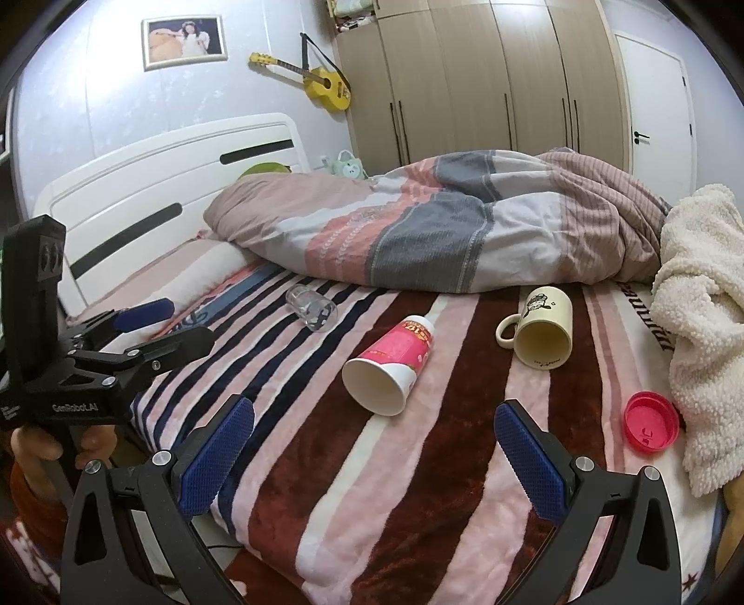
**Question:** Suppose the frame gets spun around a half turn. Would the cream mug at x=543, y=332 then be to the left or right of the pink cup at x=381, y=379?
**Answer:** Left

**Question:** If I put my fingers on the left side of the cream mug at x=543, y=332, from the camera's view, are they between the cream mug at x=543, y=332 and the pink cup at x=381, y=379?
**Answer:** Yes

